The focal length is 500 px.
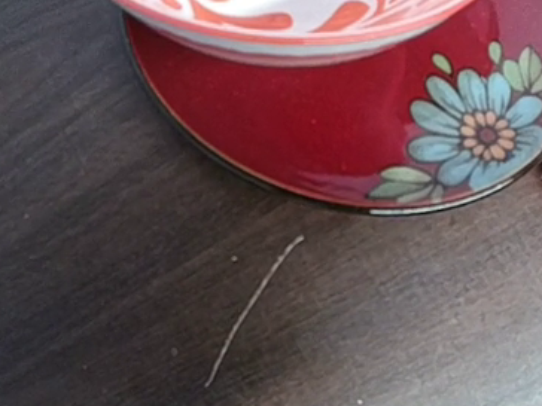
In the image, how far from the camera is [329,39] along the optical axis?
97 millimetres

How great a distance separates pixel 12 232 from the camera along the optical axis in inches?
6.05

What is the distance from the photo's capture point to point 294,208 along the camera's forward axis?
0.511 feet

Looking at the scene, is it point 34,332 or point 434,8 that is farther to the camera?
point 34,332

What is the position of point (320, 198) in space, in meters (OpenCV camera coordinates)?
(0.014, -0.001, 0.137)

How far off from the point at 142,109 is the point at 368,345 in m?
0.105

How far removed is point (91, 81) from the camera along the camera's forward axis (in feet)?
0.534

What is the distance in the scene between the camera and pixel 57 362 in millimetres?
147

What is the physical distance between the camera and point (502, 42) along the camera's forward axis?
0.516 ft

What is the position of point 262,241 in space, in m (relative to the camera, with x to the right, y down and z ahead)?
(-0.003, 0.012, 0.154)

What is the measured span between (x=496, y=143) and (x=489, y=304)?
0.052m

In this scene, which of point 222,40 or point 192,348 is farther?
point 192,348

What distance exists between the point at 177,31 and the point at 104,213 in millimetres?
75

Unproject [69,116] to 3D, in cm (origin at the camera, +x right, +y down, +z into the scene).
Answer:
(-6.8, -3.1, 16.1)

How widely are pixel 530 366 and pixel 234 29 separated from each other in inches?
5.48

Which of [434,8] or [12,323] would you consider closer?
[434,8]

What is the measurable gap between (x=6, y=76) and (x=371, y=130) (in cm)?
13.0

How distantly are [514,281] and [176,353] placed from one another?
0.113 m

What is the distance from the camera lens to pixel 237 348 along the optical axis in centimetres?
14.8

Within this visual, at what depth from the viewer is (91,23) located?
167mm

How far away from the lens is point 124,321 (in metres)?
0.149
